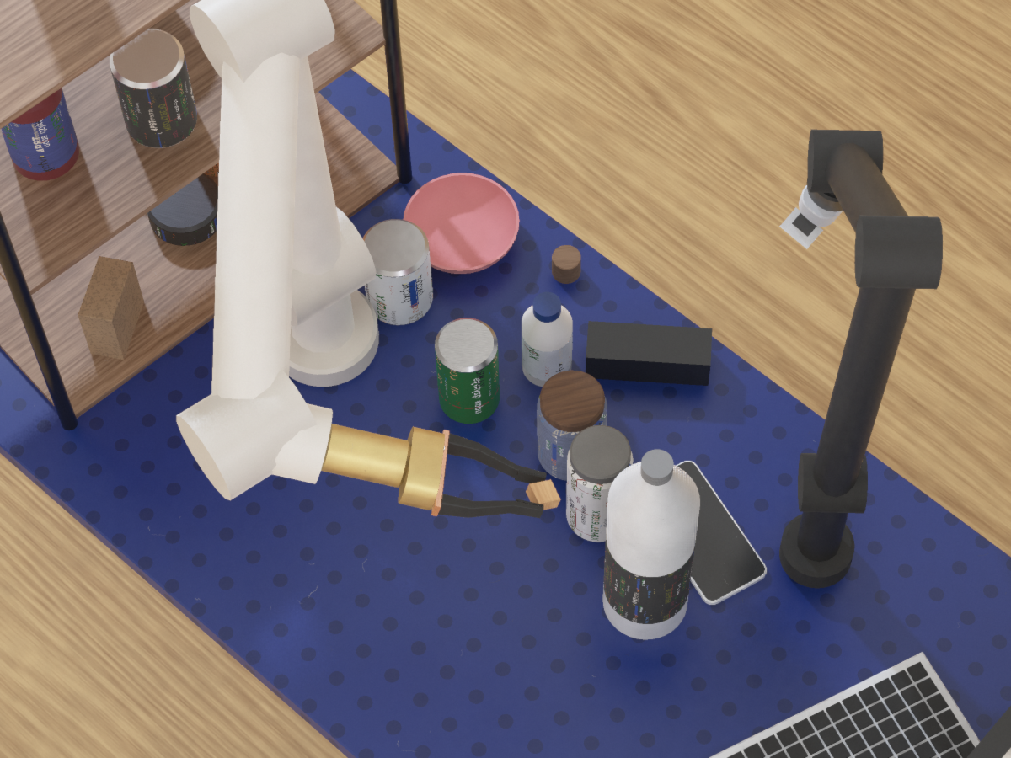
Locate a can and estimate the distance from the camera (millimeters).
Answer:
[154, 89], 2326 millimeters

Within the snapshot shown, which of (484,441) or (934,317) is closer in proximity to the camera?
(484,441)

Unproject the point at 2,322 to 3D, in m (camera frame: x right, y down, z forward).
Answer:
(-0.557, -0.063, 2.620)

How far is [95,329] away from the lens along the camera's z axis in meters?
2.546

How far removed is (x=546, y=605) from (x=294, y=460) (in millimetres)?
426

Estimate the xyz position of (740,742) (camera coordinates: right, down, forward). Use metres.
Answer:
(0.235, 0.364, 2.363)

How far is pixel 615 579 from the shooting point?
2342 millimetres

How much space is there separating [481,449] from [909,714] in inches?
20.95

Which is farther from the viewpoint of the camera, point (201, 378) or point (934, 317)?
point (934, 317)

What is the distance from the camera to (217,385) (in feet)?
7.005

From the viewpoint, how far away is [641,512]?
87.13 inches

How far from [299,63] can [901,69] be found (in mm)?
1975

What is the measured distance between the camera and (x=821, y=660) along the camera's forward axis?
2.417 m

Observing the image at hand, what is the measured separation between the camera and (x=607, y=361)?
2.548 m

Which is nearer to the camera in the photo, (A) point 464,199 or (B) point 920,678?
(B) point 920,678

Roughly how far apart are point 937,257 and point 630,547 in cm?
52.3

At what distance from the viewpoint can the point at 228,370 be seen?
2.126 metres

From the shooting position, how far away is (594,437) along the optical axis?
7.806ft
